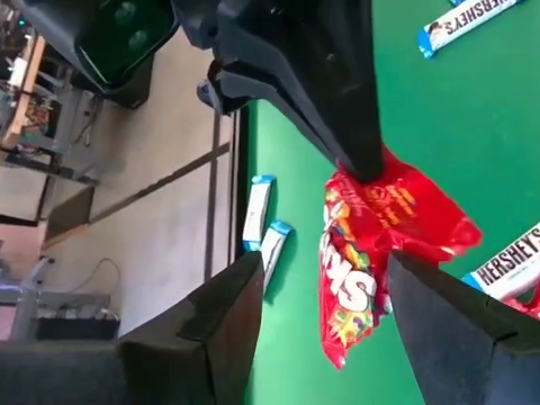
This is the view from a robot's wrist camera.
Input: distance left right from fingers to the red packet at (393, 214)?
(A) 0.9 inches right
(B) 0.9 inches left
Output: (A)
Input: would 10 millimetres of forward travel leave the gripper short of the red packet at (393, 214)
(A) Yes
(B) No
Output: (A)
